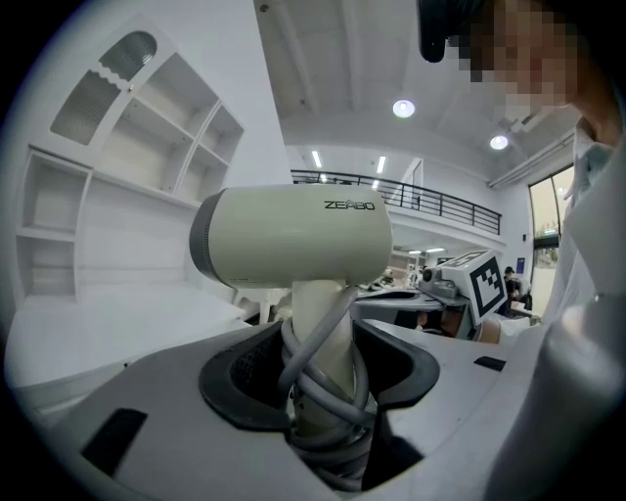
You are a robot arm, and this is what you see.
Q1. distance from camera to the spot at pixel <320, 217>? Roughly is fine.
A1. That's 9 cm.

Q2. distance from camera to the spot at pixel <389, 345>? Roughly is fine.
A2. That's 7 cm.

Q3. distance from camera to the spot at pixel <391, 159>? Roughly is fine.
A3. That's 426 cm.

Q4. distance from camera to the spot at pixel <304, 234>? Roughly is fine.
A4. That's 9 cm.

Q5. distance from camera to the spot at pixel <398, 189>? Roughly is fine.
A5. That's 422 cm.

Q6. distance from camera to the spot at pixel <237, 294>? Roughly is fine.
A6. That's 144 cm.

